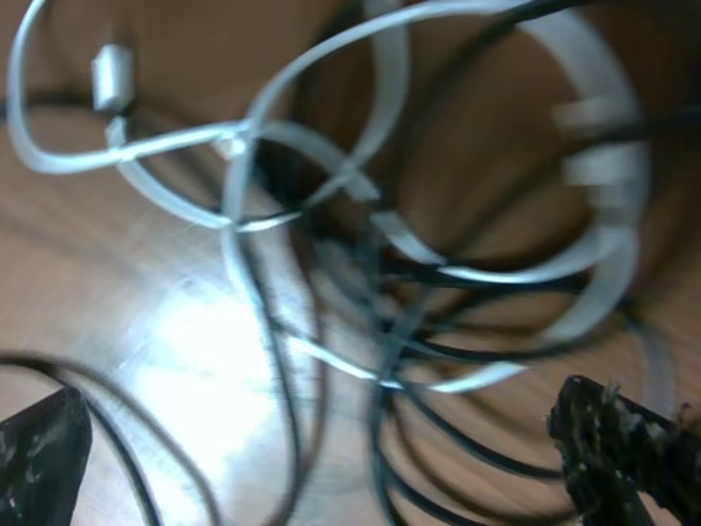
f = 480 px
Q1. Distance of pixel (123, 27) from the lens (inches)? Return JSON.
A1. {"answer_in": 6.1}

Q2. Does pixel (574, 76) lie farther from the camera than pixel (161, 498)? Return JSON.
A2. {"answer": false}

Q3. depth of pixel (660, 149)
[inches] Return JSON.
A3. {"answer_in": 6.1}

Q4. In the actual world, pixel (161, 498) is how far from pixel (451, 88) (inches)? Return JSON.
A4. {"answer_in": 7.7}

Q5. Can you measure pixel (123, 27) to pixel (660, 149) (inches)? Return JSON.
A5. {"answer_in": 7.1}

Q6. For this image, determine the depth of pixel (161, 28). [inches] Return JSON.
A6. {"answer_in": 6.1}

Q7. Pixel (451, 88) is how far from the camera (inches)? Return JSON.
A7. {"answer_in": 6.1}

